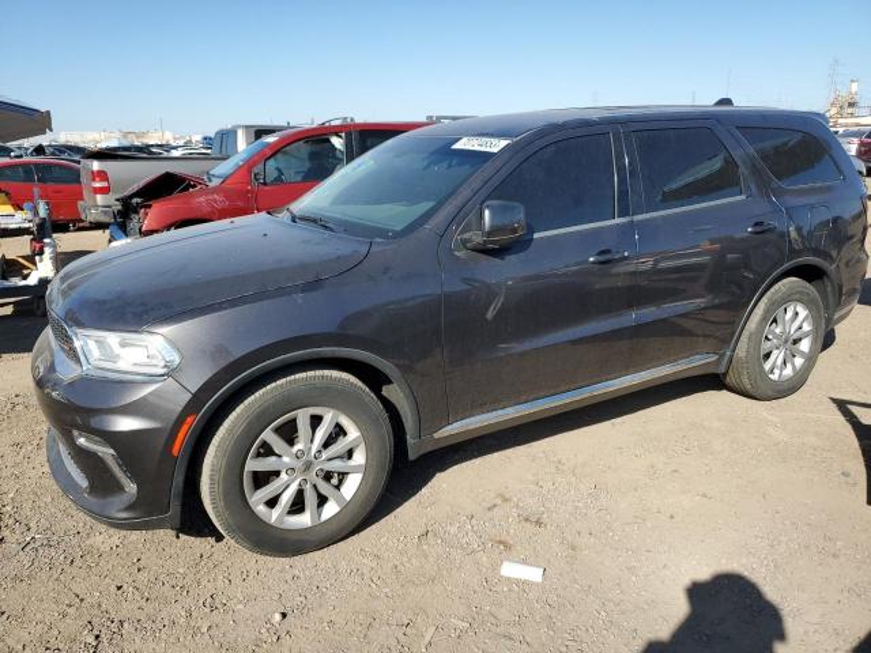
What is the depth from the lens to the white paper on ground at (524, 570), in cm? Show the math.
Edges: (500, 567), (544, 576)
True size across the line of sight ≈ 18.3 cm
Size in pixels = √((544 − 500)² + (576 − 567)²) = 45 px
Focal length ≈ 680 px
Depth = focal length × true size / size in pixels = 680 × 18.3 / 45 = 276.5 cm
